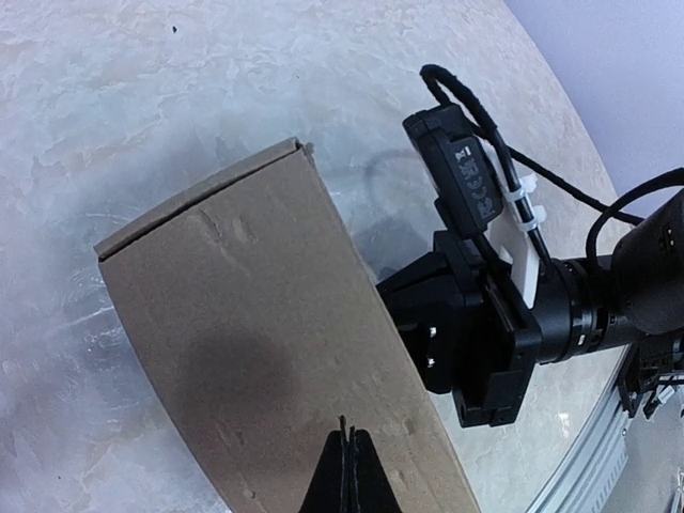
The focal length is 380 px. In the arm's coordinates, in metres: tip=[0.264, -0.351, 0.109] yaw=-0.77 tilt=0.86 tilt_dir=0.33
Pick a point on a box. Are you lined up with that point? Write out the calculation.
Box: at (258, 323)
Spot straight below the gripper: (306, 428)
Error right in the image ≈ -0.018 m
Error up in the image ≈ 0.036 m
Image right, in the arm's axes = (cos(yaw), sin(yaw)) = (cos(-0.77), sin(-0.77)) = (0.718, -0.696)
Image up, in the arm's axes = (-sin(yaw), cos(yaw)) = (0.696, 0.718)
Move = error right × image right + error up × image up = -0.018 × (0.718, -0.696) + 0.036 × (0.696, 0.718) = (0.012, 0.038) m
Goal = tip + move = (0.264, -0.351) + (0.012, 0.038) = (0.276, -0.313) m
Length of the move = √(0.012² + 0.038²) = 0.040 m
Lined up (within 0.02 m)? 0.040 ≥ 0.02, so no
